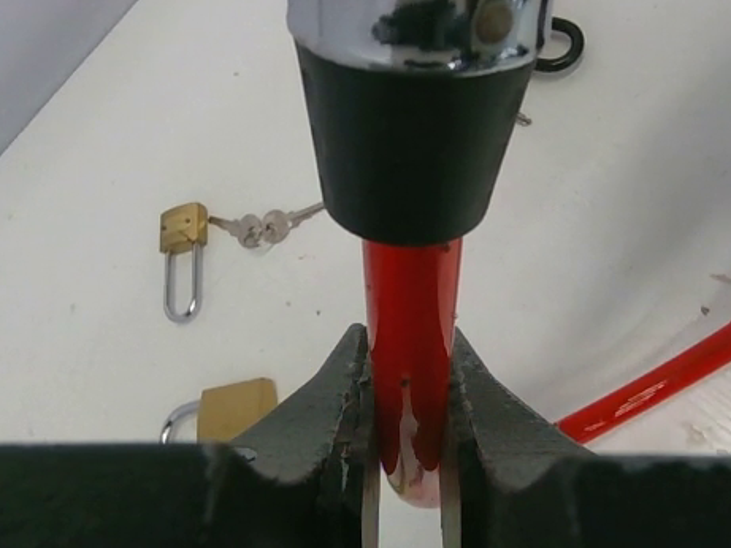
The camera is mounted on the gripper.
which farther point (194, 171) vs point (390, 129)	Point (194, 171).
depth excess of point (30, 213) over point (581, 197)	18.0 cm.
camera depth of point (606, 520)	3.3 cm.
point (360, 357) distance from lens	11.9 cm.
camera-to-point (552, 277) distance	29.0 cm.
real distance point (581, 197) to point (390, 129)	25.3 cm.
